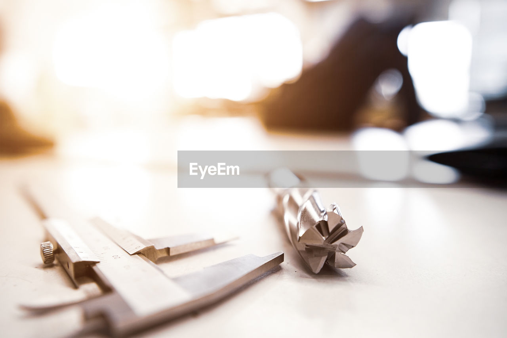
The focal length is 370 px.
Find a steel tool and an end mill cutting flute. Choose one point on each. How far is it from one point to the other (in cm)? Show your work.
Steel tool: at (134, 270), depth ≈ 13.1 cm
End mill cutting flute: at (313, 225), depth ≈ 13.9 cm
Difference across the image ≈ 6.6 cm
Depth difference = 13.9 − 13.1 = 0.8 cm
Distance = √(difference across the image² + depth difference²) = √(6.6² + 0.8²) = 6.6 cm
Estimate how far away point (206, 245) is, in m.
0.164
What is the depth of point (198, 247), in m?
0.162
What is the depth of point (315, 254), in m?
0.143
